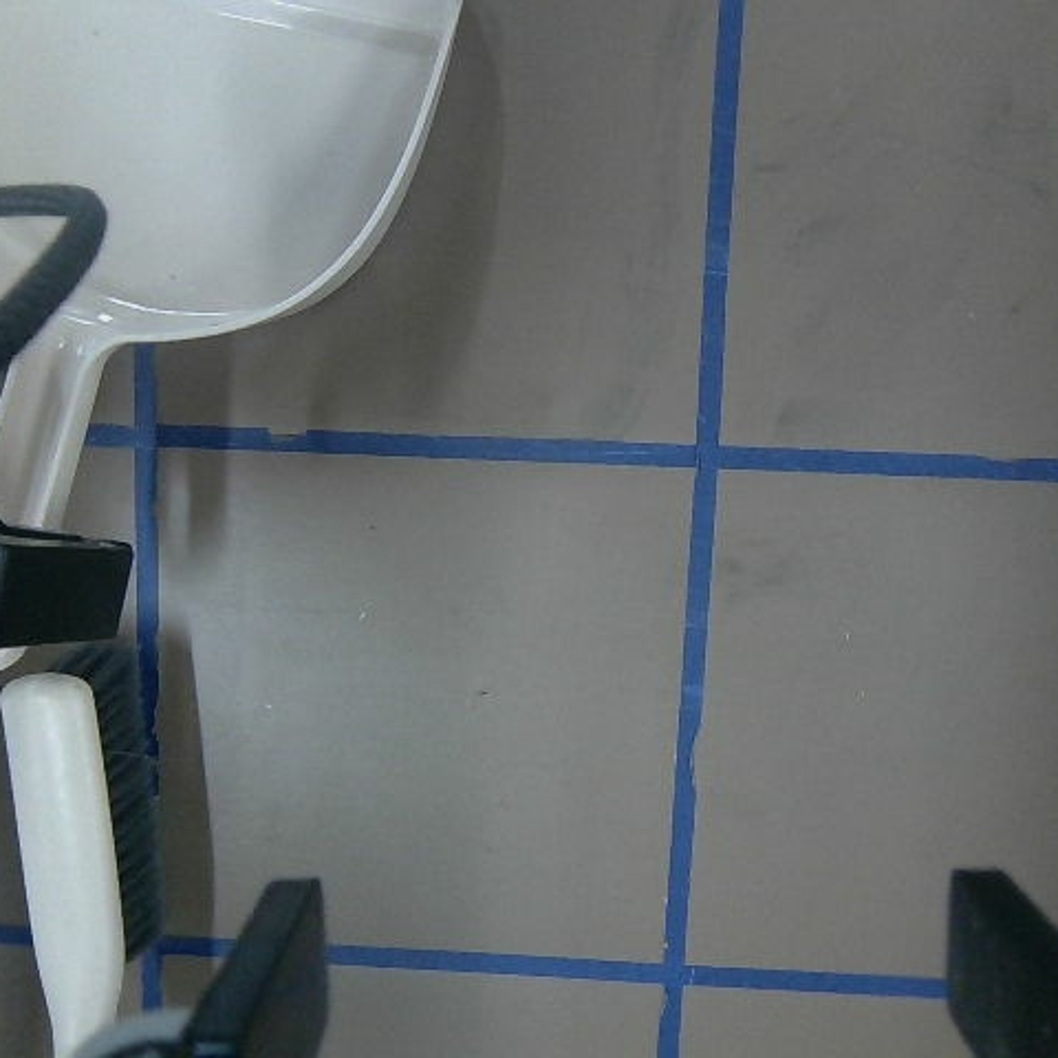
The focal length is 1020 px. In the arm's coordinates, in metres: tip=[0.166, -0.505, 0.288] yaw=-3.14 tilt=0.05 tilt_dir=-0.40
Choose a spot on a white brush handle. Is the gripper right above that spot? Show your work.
White brush handle: pixel (51, 717)
Going straight down, the gripper lands at: (619, 612)
Offset right in the picture ≈ -0.227 m
Offset up in the picture ≈ -0.033 m
Picture right, in the arm's axes = (cos(yaw), sin(yaw)) = (cos(-3.14), sin(-3.14)) = (-1.000, -0.002)
Picture up, in the arm's axes = (-sin(yaw), cos(yaw)) = (0.002, -1.000)
Move = offset right × picture right + offset up × picture up = -0.227 × (-1.000, -0.002) + (-0.033) × (0.002, -1.000) = (0.227, 0.033) m
Target = tip + move = (0.166, -0.505) + (0.227, 0.033) = (0.393, -0.472) m
Length of the move = √(0.227² + 0.033²) = 0.229 m
Lined up (within 0.02 m)? 0.229 ≥ 0.02, so no
